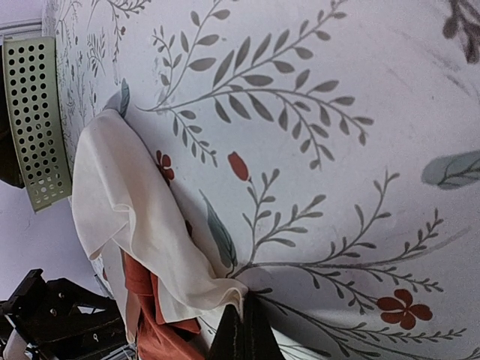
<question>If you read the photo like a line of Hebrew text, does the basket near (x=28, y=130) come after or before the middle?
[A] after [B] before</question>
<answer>A</answer>
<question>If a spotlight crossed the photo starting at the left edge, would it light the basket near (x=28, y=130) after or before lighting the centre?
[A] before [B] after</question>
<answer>A</answer>
